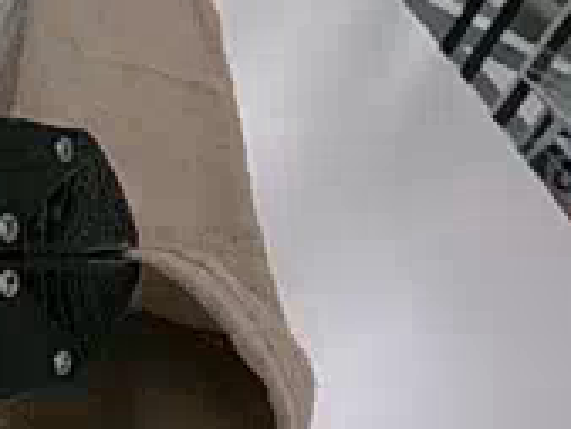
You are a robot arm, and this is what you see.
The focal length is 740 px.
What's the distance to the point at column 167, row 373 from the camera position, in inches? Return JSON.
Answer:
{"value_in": 12.0}
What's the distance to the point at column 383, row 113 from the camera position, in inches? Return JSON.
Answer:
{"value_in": 28.9}
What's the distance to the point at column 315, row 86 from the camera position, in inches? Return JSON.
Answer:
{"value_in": 27.7}
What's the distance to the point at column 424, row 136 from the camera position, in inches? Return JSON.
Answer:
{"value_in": 29.0}
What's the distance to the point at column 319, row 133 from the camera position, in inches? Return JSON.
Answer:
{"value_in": 24.2}
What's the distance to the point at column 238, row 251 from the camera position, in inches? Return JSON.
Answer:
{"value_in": 15.2}
